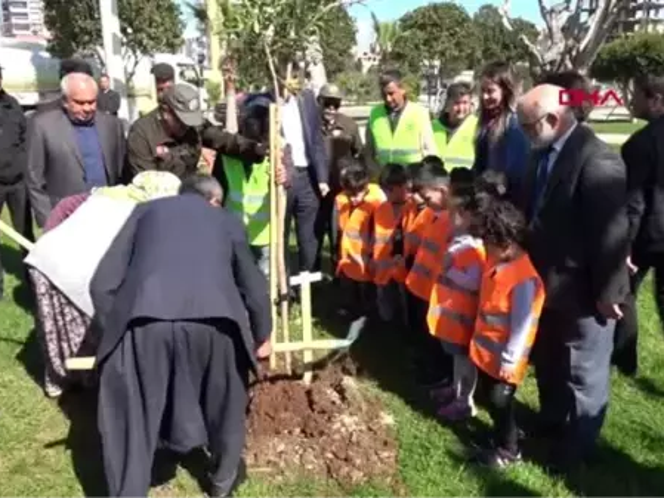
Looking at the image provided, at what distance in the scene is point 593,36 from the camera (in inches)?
530

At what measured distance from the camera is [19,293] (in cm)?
686

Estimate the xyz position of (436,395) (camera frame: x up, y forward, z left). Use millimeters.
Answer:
(-926, 4548, -663)

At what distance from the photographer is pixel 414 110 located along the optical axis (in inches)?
220

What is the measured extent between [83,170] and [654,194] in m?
3.68

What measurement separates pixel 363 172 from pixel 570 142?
229 centimetres

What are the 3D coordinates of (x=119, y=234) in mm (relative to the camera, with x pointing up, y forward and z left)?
(67, 3188, 960)

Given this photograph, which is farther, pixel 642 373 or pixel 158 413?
pixel 642 373

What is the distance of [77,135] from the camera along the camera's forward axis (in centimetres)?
488

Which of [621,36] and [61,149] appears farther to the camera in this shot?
[621,36]

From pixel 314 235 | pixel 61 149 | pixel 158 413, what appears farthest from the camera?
pixel 314 235

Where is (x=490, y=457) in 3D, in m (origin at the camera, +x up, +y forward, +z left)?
(-1.09, 3.78, -0.83)

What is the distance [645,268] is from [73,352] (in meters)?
3.46

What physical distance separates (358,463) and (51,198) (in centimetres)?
290

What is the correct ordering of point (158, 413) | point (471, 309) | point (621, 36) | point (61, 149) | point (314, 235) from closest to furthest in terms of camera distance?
1. point (158, 413)
2. point (471, 309)
3. point (61, 149)
4. point (314, 235)
5. point (621, 36)

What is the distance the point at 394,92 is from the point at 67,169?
2.44 metres

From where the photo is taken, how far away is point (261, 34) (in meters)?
4.03

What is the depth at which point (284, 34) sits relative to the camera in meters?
4.11

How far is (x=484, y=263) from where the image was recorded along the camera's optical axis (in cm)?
388

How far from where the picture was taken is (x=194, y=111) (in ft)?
14.8

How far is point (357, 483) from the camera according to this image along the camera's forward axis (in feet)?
12.0

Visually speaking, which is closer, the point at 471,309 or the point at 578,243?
the point at 578,243

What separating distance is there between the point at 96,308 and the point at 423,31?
156 feet
